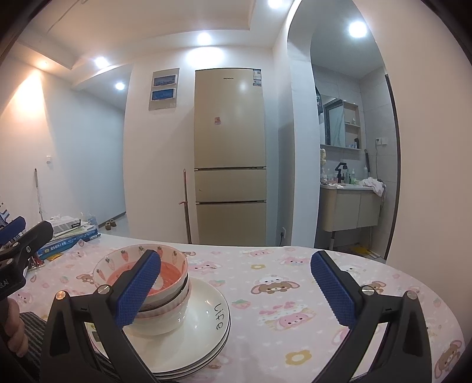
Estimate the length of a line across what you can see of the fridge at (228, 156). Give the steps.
Actual size ≈ 49.7 cm
Opposite edges: (194, 157), (265, 156)
Apparent size = √((265 - 194)² + (157 - 156)²) = 71 px
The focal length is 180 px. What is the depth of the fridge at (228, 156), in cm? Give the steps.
Depth = focal length · actual size / apparent size = 180 · 49.7 / 71 = 126.0 cm
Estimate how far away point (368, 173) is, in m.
1.721
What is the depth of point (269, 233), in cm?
184.4
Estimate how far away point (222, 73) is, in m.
1.126
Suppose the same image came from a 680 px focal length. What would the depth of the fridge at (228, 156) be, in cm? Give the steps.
Depth = focal length · actual size / apparent size = 680 · 49.7 / 71 = 476.0 cm
